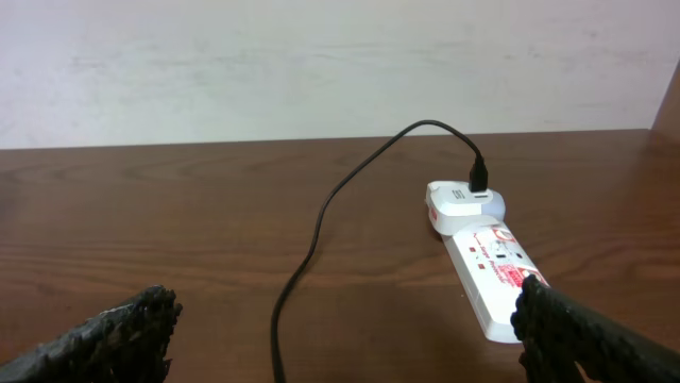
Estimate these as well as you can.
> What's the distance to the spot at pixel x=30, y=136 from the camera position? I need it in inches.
about 23.6 inches
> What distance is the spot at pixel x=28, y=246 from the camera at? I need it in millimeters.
about 389 millimeters
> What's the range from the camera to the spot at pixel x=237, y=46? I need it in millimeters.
about 534 millimeters
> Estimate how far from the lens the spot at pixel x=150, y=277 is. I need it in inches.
about 13.3 inches
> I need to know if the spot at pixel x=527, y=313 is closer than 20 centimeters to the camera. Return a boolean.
true
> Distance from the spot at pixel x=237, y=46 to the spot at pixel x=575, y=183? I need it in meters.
about 0.524 meters
